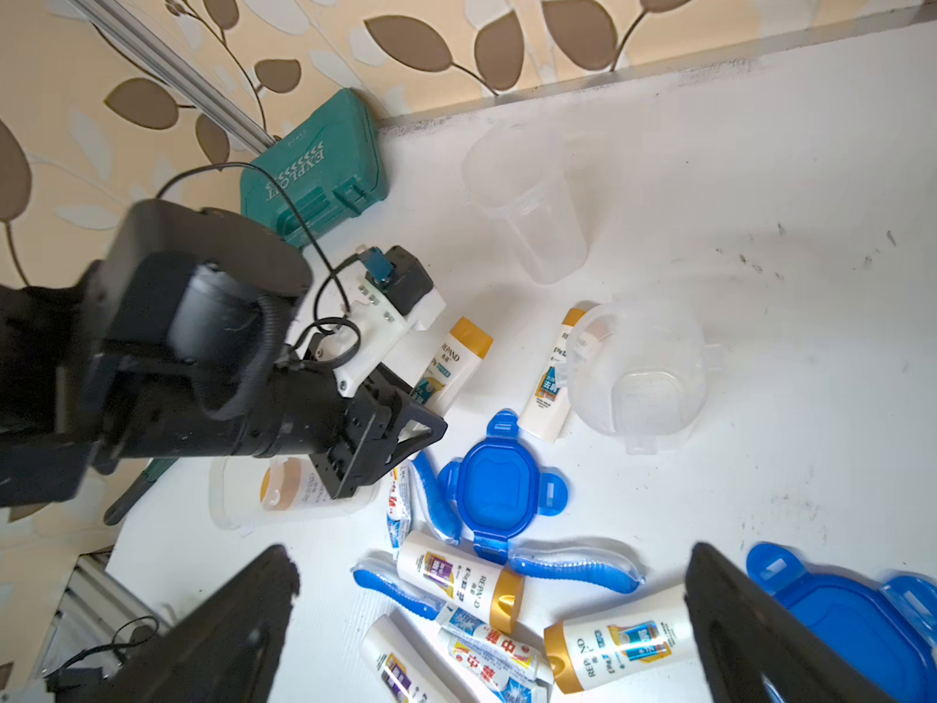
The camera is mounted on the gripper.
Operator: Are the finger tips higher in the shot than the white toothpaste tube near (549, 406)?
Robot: no
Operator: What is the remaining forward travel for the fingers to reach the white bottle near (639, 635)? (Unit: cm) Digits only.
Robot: 10.4
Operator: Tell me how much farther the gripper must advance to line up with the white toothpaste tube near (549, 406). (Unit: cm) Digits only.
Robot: 24.4
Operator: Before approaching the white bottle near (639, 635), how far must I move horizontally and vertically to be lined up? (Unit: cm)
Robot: 11.1 right, 21.3 down
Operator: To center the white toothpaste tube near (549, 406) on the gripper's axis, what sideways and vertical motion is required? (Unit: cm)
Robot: 6.0 right, 12.6 down
